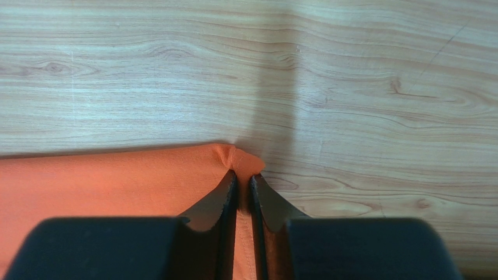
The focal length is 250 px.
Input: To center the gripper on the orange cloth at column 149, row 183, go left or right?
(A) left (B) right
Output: (A) left
